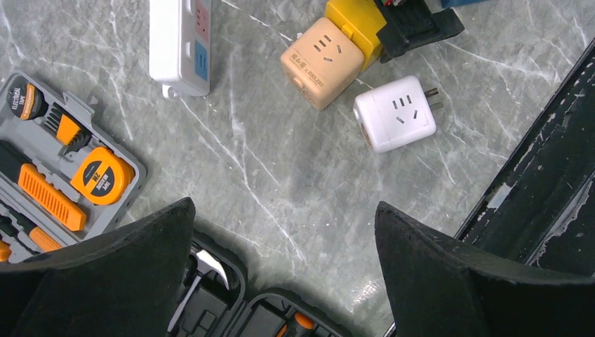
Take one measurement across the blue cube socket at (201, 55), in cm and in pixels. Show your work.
Actual size ≈ 3.4 cm
Edge pixels: (201, 43), (201, 77)
Apparent size = 77 - 43 = 34 px
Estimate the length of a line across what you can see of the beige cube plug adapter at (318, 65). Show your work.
Actual size ≈ 6.2 cm
Edge pixels: (297, 87), (347, 37)
Apparent size = √((347 - 297)² + (87 - 37)²) = 71 px
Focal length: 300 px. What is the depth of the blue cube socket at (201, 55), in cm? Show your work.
Depth = focal length · actual size / apparent size = 300 · 3.4 / 34 = 30.0 cm
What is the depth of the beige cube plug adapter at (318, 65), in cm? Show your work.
Depth = focal length · actual size / apparent size = 300 · 6.2 / 71 = 26.2 cm
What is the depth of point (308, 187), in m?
0.335
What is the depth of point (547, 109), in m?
0.302
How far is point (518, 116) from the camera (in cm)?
30.5
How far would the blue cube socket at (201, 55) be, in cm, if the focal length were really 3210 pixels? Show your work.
Depth = focal length · actual size / apparent size = 3210 · 3.4 / 34 = 321.0 cm
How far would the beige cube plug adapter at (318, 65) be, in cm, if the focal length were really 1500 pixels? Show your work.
Depth = focal length · actual size / apparent size = 1500 · 6.2 / 71 = 131.0 cm
